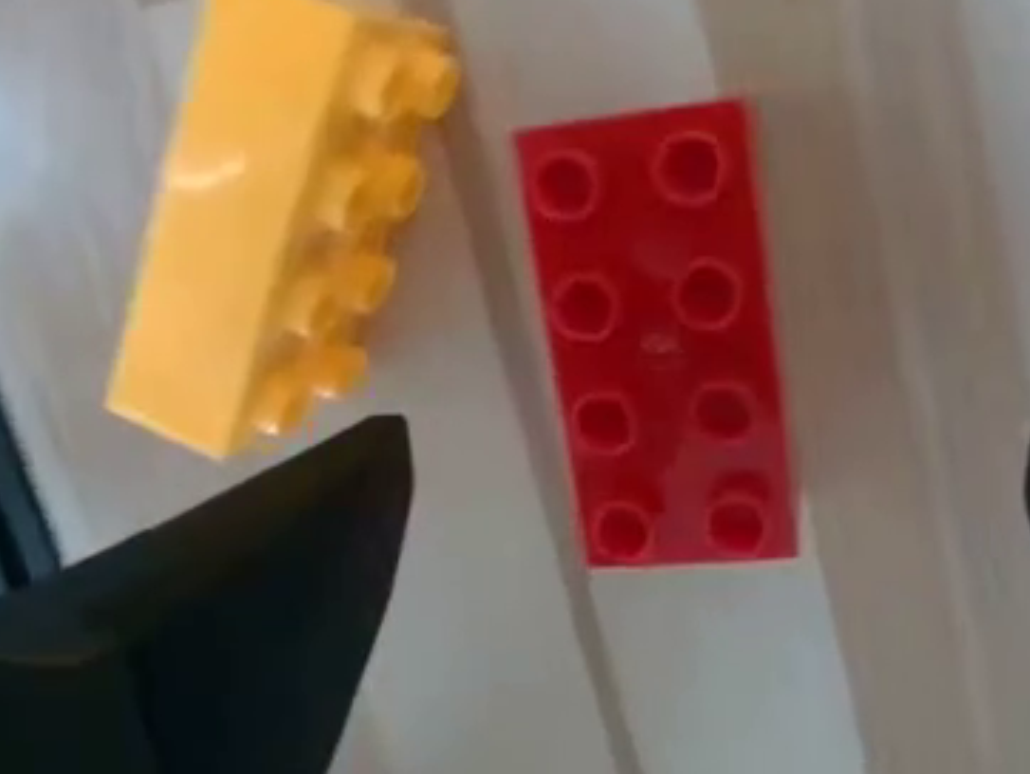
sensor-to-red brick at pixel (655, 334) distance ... 117mm.
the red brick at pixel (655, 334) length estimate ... 60mm.
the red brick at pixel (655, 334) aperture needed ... 29mm.
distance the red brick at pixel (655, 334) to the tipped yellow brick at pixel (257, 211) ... 51mm.
